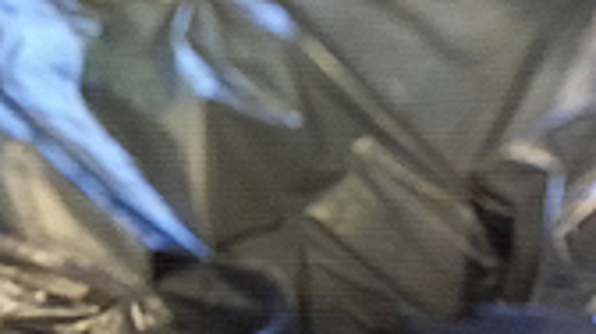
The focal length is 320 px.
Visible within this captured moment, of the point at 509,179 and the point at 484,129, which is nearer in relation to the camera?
the point at 509,179

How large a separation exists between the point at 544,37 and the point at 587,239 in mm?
114

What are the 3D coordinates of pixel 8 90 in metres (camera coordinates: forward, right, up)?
(0.140, -0.126, 0.034)

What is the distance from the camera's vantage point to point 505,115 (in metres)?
0.18

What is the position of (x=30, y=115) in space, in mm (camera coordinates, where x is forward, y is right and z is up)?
(123, -103, 20)

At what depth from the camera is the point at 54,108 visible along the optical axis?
131mm

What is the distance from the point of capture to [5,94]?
0.438 ft

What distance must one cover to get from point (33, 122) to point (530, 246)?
200mm

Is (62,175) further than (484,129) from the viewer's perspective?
No

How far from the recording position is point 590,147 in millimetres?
143

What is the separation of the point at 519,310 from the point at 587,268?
3.7cm

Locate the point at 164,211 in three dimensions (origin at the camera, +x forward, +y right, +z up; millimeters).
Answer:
(128, -53, -18)

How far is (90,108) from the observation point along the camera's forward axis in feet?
0.45

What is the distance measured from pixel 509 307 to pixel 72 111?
194 millimetres

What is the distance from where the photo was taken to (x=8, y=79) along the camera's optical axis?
0.15m

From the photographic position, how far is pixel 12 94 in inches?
5.40

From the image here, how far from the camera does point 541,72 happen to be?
176 mm

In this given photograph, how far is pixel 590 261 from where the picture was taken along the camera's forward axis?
5.10 inches

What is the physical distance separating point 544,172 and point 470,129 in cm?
5.6
